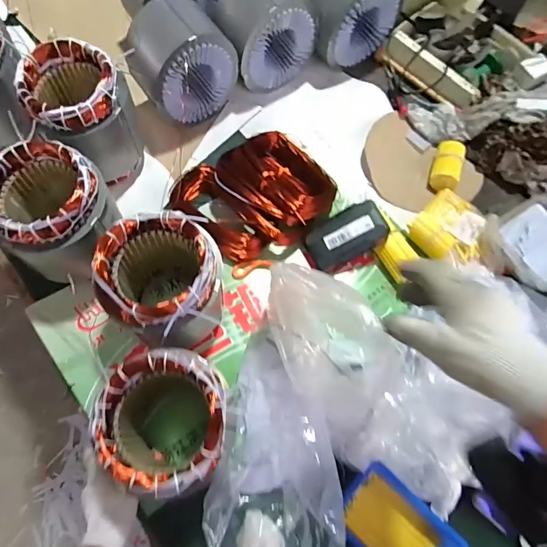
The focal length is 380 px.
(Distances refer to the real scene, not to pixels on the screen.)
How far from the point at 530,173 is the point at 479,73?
0.705 ft

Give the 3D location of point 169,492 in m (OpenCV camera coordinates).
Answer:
(-0.101, 0.213, 0.341)

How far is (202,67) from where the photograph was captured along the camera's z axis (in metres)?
0.64

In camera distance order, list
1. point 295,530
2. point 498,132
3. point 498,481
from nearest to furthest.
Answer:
point 498,481 < point 295,530 < point 498,132

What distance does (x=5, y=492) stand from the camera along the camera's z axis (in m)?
1.24

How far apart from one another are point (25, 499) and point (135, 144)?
4.144 ft

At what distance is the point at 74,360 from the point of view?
0.54m

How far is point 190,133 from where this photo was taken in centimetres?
76.1

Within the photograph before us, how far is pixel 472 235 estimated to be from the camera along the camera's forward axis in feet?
2.18

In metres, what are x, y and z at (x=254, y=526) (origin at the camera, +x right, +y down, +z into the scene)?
(-0.024, 0.317, 0.441)

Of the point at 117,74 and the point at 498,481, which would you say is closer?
the point at 498,481

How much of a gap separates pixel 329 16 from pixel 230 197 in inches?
14.39

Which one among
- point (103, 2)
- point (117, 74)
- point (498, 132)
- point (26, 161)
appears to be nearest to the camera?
point (26, 161)

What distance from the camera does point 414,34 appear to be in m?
0.84

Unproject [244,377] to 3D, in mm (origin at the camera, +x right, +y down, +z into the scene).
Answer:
(-43, 155, 543)

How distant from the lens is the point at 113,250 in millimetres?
454

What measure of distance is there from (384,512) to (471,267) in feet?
1.32

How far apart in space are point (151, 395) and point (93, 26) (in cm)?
84.1

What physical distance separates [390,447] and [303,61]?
0.70 m

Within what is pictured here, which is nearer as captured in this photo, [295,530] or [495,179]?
[295,530]

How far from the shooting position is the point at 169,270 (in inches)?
23.72

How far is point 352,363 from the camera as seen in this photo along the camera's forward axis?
509mm

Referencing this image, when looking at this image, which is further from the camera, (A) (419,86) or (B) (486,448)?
(A) (419,86)
